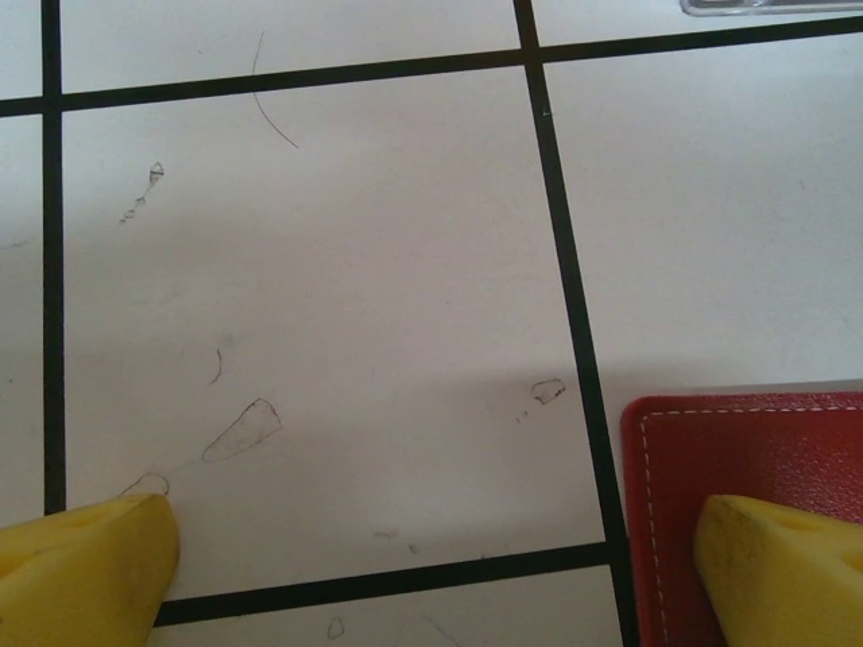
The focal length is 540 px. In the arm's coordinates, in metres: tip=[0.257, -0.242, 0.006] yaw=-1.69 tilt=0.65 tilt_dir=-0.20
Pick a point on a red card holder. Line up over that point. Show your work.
Red card holder: pixel (789, 448)
Where the gripper would land: (436, 518)
Error right in the image ≈ 0.064 m
Error up in the image ≈ 0.013 m
Image right, in the arm's axes = (cos(yaw), sin(yaw)) = (cos(-1.69), sin(-1.69)) = (-0.119, -0.993)
Image up, in the arm's axes = (-sin(yaw), cos(yaw)) = (0.993, -0.119)
Move = error right × image right + error up × image up = 0.064 × (-0.119, -0.993) + 0.013 × (0.993, -0.119) = (0.005, -0.065) m
New position = tip + move = (0.257, -0.242) + (0.005, -0.065) = (0.262, -0.307) m
Length of the move = √(0.005² + (-0.065)²) = 0.065 m
Lined up before the move (within 0.02 m)? 0.065 ≥ 0.02, so no
